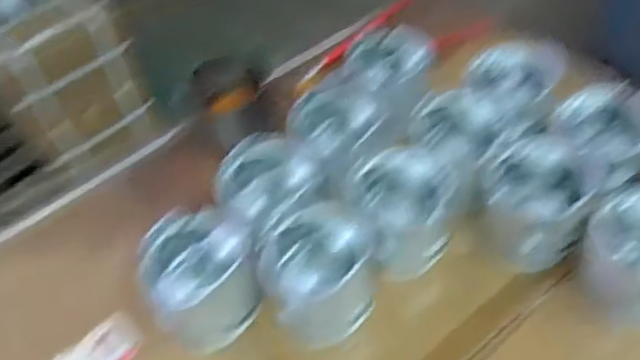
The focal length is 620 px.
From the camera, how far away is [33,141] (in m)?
1.561

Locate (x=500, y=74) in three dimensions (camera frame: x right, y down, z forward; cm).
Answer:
(20.2, -11.7, 69.1)

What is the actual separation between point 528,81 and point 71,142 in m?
1.211

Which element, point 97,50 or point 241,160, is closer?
point 241,160

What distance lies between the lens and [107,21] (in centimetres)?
152.5

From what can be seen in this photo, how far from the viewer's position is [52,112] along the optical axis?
58.78 inches

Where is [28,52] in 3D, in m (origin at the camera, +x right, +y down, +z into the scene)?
(-0.655, -0.286, 1.386)

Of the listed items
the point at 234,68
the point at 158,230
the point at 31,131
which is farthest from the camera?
the point at 31,131

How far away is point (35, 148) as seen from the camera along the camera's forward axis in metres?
1.570

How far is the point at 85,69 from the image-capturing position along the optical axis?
4.981 ft

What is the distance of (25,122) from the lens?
4.990 ft

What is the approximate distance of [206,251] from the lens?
57.0 centimetres

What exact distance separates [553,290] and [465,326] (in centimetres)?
9.0

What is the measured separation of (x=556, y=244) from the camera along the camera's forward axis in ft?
1.917

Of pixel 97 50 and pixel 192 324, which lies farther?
pixel 97 50

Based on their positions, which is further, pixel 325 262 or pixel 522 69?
pixel 522 69

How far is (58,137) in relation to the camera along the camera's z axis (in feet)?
5.082

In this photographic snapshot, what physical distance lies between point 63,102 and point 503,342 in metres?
1.251

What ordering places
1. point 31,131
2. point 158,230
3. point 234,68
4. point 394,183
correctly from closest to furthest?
point 158,230
point 394,183
point 234,68
point 31,131

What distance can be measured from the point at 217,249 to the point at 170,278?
4.8cm

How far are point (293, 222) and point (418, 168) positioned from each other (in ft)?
0.452

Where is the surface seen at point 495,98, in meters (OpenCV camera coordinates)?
(0.188, -0.087, 0.663)
